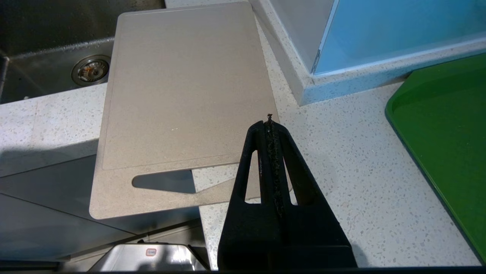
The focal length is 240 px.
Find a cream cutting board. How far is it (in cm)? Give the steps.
Position in the image: (190, 95)
Edges: (102, 116), (273, 100)
Size in pixels = sqrt((273 - 102)^2 + (116 - 100)^2) = 172 px
Physical size: about 25.0 cm
Distance from the camera = focal length * physical size / size in pixels = 240 * 25.0 / 172 = 34.9 cm
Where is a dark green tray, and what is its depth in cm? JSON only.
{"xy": [436, 105], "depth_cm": 34.1}
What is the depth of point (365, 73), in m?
0.323
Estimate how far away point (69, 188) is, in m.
0.457
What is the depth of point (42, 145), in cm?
33.0
